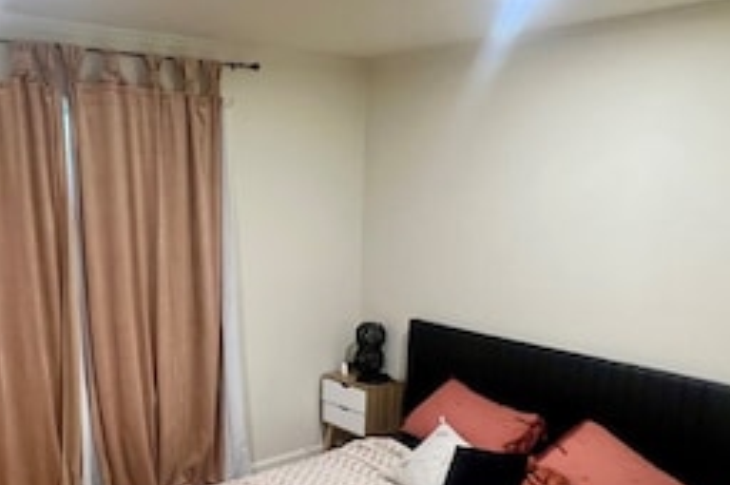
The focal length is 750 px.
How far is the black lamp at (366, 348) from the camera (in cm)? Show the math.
Edges: (366, 320), (365, 383)
Physical size: about 35.6 cm
Size in the image = sqrt((366 - 365)^2 + (383 - 320)^2) = 63 px
Depth = focal length * physical size / size in the image = 750 * 35.6 / 63 = 423.8 cm
